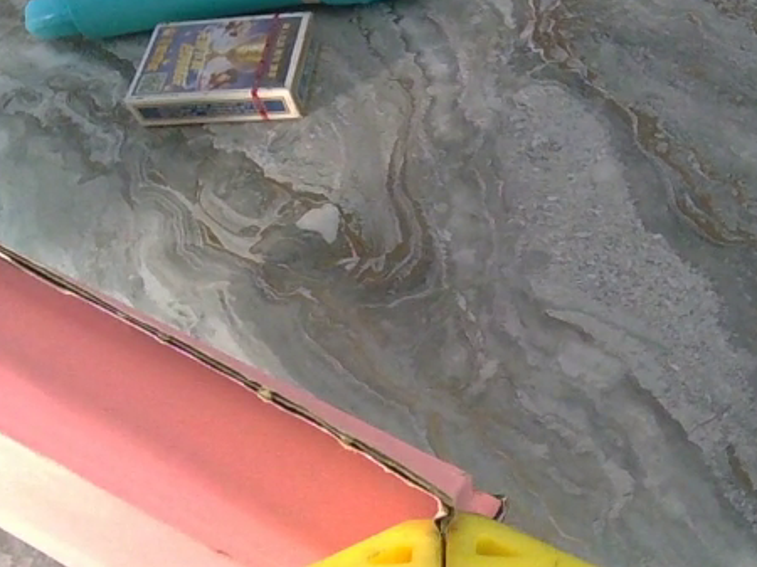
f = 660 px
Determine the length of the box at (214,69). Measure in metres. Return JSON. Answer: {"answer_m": 0.092}
